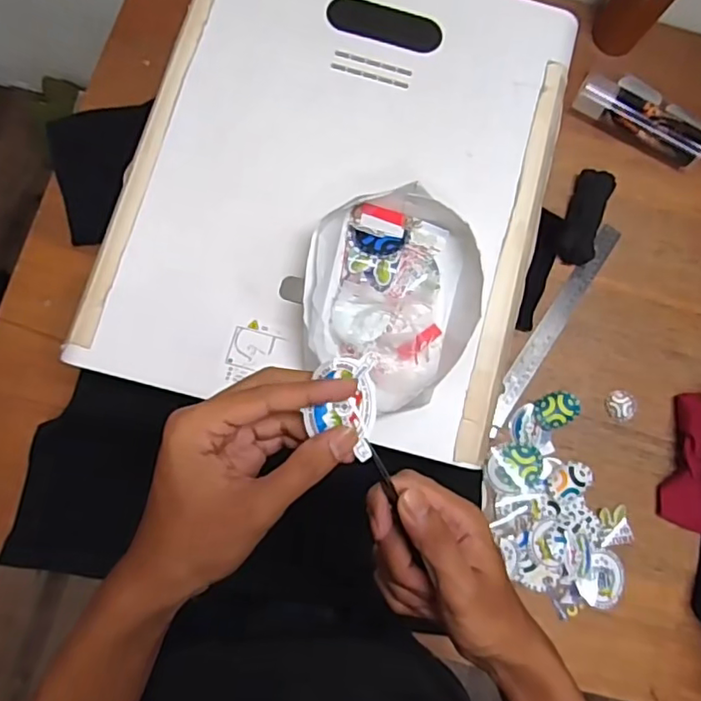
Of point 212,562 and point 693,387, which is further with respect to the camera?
point 693,387

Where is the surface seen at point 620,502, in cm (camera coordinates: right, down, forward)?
(32.8, 18.4, 70.7)

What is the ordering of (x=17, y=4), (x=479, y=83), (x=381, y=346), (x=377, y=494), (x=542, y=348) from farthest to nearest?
(x=17, y=4)
(x=542, y=348)
(x=479, y=83)
(x=381, y=346)
(x=377, y=494)

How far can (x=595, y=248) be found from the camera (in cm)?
74.4

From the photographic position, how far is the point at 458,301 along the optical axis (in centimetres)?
55.7

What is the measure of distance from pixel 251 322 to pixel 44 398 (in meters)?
0.302

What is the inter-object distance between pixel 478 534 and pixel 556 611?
40.9 centimetres

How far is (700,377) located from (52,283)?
811mm

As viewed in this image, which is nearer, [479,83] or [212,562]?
[212,562]

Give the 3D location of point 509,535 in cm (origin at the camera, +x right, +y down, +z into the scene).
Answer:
(18.7, 21.7, 69.2)

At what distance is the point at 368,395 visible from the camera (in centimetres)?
33.3

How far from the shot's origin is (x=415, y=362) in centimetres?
55.1

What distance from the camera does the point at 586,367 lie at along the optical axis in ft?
2.391

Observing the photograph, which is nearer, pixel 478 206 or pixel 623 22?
pixel 478 206

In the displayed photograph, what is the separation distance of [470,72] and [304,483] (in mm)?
484

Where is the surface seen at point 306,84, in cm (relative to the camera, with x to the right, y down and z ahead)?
(-4.5, -27.0, 59.1)

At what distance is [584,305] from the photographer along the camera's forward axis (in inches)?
29.16

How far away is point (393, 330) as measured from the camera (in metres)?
0.550

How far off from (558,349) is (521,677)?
0.451m

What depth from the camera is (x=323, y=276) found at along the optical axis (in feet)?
1.703

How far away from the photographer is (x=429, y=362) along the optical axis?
0.551 metres

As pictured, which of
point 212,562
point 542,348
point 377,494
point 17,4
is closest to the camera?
point 212,562

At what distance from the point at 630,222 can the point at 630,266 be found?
0.060 m
